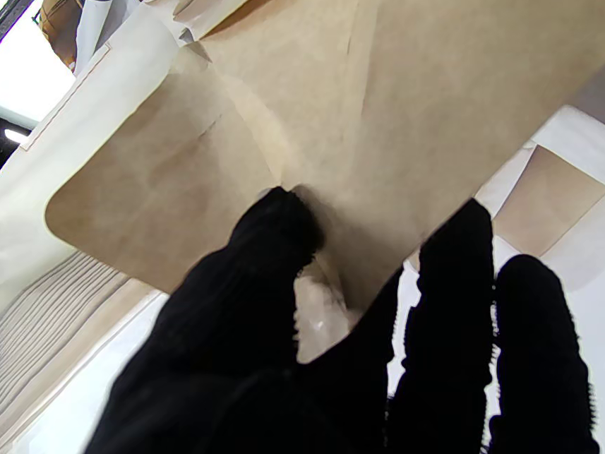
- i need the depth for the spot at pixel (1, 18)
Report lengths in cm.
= 283.0
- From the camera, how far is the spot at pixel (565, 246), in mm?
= 385
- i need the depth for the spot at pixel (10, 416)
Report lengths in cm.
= 73.1
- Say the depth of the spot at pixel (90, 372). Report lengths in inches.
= 26.2
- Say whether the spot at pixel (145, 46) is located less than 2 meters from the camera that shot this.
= Yes.
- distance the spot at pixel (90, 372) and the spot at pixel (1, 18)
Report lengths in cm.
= 326.7
